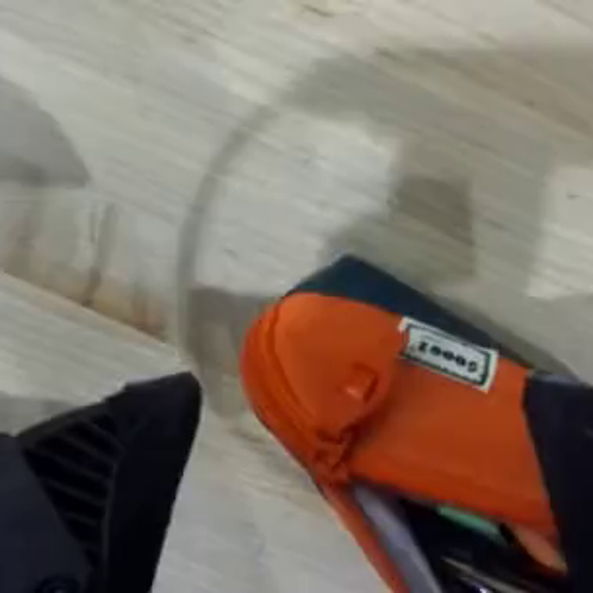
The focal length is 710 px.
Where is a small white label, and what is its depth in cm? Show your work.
Location: (453, 357)
Opposite edges: (406, 339), (494, 372)
Span in the image = √((494 - 406)² + (372 - 339)²) = 94 px
True span ≈ 3.4 cm
Distance = focal length · true span / span in the image = 710 · 3.4 / 94 = 25.7 cm
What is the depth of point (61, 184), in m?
0.288
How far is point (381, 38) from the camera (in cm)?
26.9
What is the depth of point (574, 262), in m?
0.286
